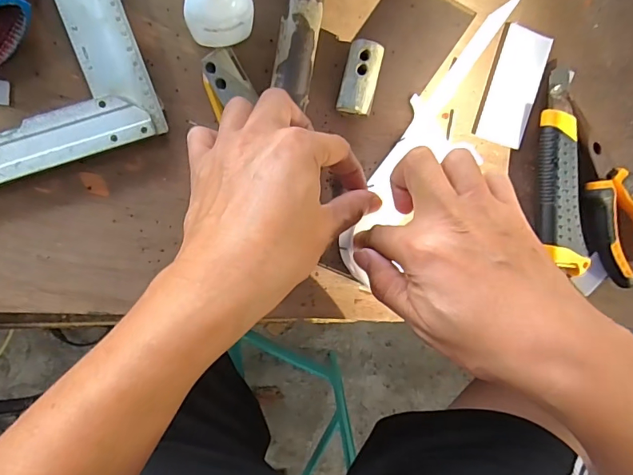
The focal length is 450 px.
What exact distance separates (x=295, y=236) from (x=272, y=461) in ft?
3.695

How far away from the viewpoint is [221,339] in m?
0.213

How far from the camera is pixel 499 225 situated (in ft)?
0.841

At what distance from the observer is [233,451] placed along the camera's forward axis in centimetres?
44.7

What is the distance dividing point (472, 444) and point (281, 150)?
1.255ft

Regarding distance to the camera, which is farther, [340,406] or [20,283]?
[340,406]

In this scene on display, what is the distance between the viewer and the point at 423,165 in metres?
0.268

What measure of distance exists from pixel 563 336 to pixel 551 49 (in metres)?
0.255

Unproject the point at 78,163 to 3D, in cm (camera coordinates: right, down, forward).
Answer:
(-16.8, -5.2, 31.5)

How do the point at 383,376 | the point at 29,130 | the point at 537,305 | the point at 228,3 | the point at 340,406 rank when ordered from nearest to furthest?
1. the point at 537,305
2. the point at 228,3
3. the point at 29,130
4. the point at 340,406
5. the point at 383,376

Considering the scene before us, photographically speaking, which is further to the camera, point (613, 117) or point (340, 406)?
point (340, 406)

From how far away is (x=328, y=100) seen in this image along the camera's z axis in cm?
34.3

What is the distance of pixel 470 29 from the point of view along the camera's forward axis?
0.353m

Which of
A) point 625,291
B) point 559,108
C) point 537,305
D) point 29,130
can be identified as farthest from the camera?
point 625,291

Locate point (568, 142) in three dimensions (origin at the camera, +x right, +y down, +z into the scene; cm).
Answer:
(20.1, -7.6, 35.7)

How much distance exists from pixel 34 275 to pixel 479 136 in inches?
13.94

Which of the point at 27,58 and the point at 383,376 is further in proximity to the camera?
the point at 383,376

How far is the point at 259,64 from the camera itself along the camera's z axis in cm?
33.1

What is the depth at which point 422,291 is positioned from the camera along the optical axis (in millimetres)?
250

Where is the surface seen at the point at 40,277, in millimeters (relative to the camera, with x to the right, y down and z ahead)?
(-198, 28, 321)

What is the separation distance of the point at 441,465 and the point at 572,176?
0.306 metres

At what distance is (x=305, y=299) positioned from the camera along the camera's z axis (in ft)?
1.162

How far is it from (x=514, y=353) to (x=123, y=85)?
294mm
